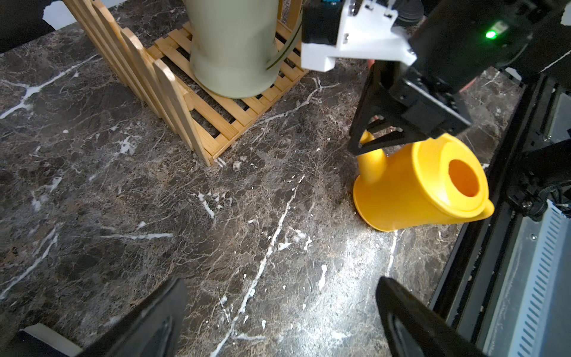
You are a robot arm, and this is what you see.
Does the TCP fall short of the yellow container at (x=425, y=185) after 3.3 inches along its heading?
yes
Find the left/right offset of the yellow container at (x=425, y=185) relative to the tips of the gripper.
right 5.8 inches
